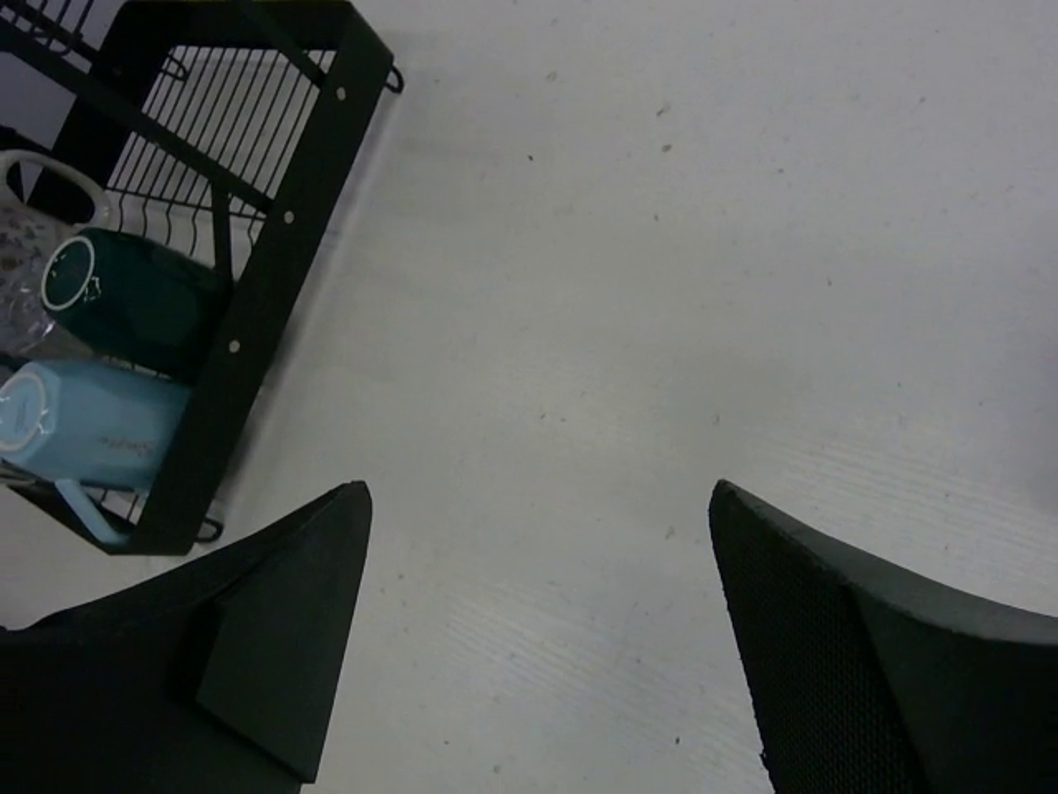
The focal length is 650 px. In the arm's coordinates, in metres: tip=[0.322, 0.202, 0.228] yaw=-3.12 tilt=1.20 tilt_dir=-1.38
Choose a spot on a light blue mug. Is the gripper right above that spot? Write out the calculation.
Light blue mug: pixel (91, 430)
Going straight down, the gripper lands at: (704, 549)
Offset right in the image ≈ -0.324 m
Offset up in the image ≈ 0.069 m
Image right, in the arm's axes = (cos(yaw), sin(yaw)) = (cos(-3.12), sin(-3.12)) = (-1.000, -0.022)
Image up, in the arm's axes = (-sin(yaw), cos(yaw)) = (0.022, -1.000)
Move = offset right * image right + offset up * image up = -0.324 * (-1.000, -0.022) + 0.069 * (0.022, -1.000) = (0.326, -0.062) m
Target = tip + move = (0.322, 0.202) + (0.326, -0.062) = (0.648, 0.140) m
Length of the move = sqrt(0.326^2 + (-0.062)^2) = 0.332 m
Lined up (within 0.02 m)? 0.332 >= 0.02, so no
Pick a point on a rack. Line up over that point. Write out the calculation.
Rack: pixel (280, 215)
Going straight down, the gripper lands at: (704, 549)
Offset right in the image ≈ -0.247 m
Offset up in the image ≈ 0.218 m
Image right, in the arm's axes = (cos(yaw), sin(yaw)) = (cos(-3.12), sin(-3.12)) = (-1.000, -0.022)
Image up, in the arm's axes = (-sin(yaw), cos(yaw)) = (0.022, -1.000)
Move = offset right * image right + offset up * image up = -0.247 * (-1.000, -0.022) + 0.218 * (0.022, -1.000) = (0.252, -0.213) m
Target = tip + move = (0.322, 0.202) + (0.252, -0.213) = (0.574, -0.011) m
Length of the move = sqrt(0.252^2 + (-0.213)^2) = 0.330 m
Lined up before the move (within 0.02 m)? 0.330 >= 0.02, so no
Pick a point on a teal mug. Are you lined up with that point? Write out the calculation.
Teal mug: pixel (124, 298)
Going straight down, the gripper lands at: (704, 549)
Offset right in the image ≈ -0.301 m
Offset up in the image ≈ 0.145 m
Image right, in the arm's axes = (cos(yaw), sin(yaw)) = (cos(-3.12), sin(-3.12)) = (-1.000, -0.022)
Image up, in the arm's axes = (-sin(yaw), cos(yaw)) = (0.022, -1.000)
Move = offset right * image right + offset up * image up = -0.301 * (-1.000, -0.022) + 0.145 * (0.022, -1.000) = (0.304, -0.138) m
Target = tip + move = (0.322, 0.202) + (0.304, -0.138) = (0.626, 0.064) m
Length of the move = sqrt(0.304^2 + (-0.138)^2) = 0.334 m
Lined up (within 0.02 m)? 0.334 >= 0.02, so no
